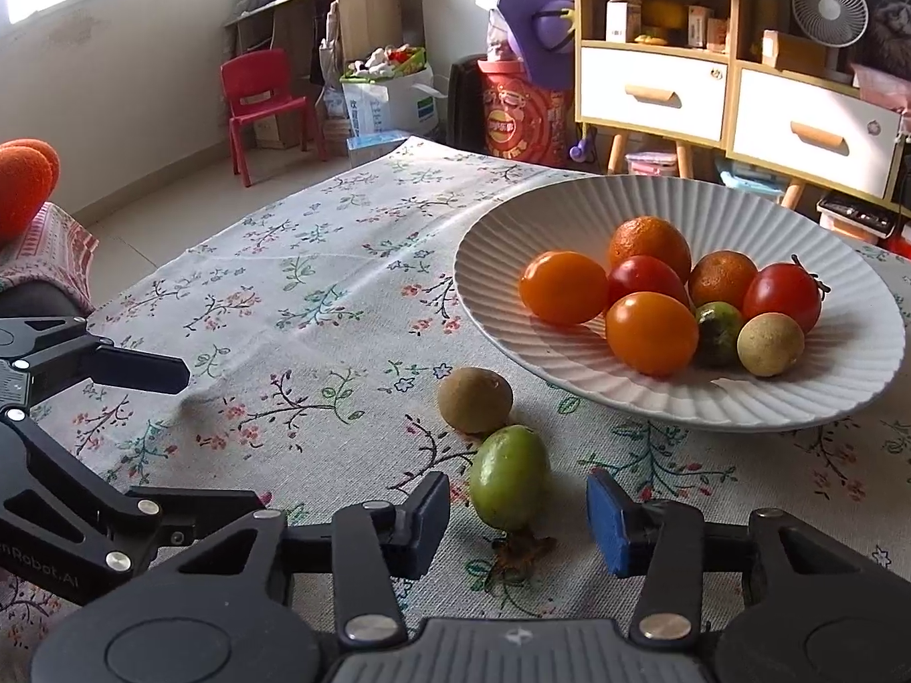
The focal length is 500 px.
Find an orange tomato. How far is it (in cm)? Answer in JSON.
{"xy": [653, 333], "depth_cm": 16.8}
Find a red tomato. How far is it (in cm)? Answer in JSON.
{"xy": [641, 272], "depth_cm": 19.5}
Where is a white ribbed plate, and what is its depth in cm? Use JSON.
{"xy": [853, 354], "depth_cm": 16.7}
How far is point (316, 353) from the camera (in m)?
0.23
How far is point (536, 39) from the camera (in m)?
1.06
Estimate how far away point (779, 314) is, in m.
0.17
